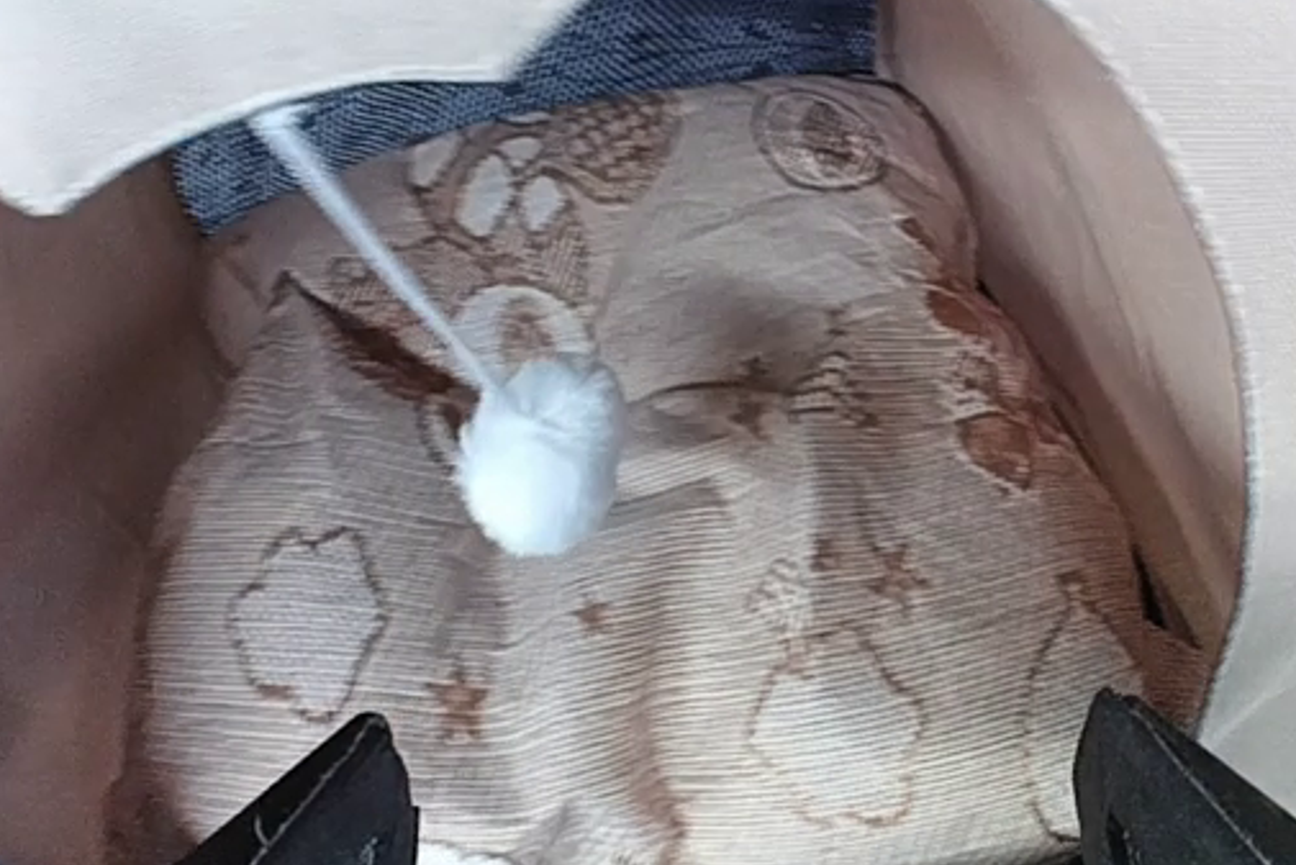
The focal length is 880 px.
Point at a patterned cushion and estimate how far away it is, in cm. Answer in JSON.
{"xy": [801, 686], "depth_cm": 19.2}
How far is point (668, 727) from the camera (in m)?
0.19
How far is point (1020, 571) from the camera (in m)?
0.20
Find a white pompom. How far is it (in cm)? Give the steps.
Location: (540, 450)
Opposite edges: (525, 556), (553, 361)
Size in the image = sqrt((553 - 525)^2 + (556 - 361)^2) = 197 px
Actual size: about 4.1 cm
Depth = focal length * actual size / size in the image = 880 * 4.1 / 197 = 18.3 cm
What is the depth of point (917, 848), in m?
0.16
